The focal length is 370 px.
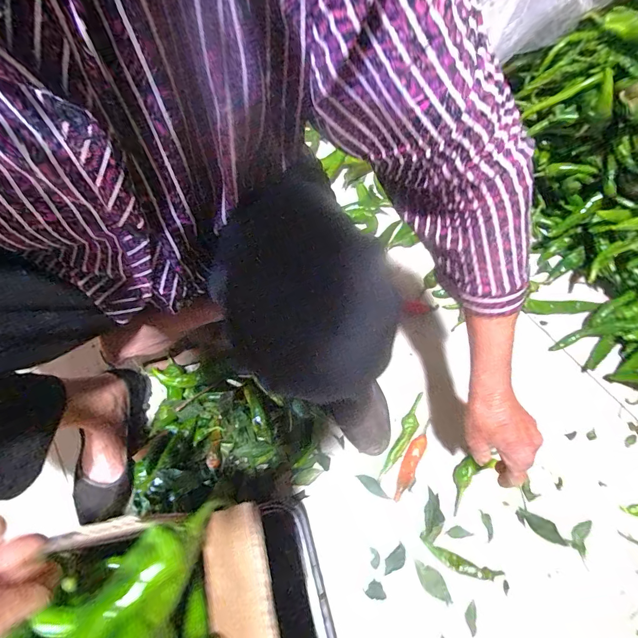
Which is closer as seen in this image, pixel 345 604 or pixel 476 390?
pixel 476 390

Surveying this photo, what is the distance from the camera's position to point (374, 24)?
0.647 feet

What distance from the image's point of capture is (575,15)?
0.63 m

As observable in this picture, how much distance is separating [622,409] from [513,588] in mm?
336

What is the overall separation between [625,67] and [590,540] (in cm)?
69.7

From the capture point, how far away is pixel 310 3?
0.18 meters

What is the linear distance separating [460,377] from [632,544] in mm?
311

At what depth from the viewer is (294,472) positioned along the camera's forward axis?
0.58m

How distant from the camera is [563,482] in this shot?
1.837ft

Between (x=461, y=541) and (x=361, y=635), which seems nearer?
(x=361, y=635)

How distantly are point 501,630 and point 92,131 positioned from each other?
67.7cm

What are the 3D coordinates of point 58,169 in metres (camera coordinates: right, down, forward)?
(-0.152, -0.087, 0.217)

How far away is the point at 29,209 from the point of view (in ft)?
0.78

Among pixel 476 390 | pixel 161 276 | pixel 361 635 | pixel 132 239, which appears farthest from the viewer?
pixel 361 635

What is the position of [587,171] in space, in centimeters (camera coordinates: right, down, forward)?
(47.1, -25.8, 65.2)

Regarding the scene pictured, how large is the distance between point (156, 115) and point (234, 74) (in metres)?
0.05

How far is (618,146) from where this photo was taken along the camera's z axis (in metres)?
0.60

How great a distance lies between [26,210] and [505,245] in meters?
0.35

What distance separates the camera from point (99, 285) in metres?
0.35

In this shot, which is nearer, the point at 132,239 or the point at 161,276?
the point at 132,239

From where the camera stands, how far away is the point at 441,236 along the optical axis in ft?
1.13

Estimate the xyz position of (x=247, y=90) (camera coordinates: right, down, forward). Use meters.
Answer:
(-0.041, -0.130, 0.211)

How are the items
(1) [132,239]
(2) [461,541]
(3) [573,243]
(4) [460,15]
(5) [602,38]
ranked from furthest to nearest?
(3) [573,243]
(5) [602,38]
(2) [461,541]
(1) [132,239]
(4) [460,15]
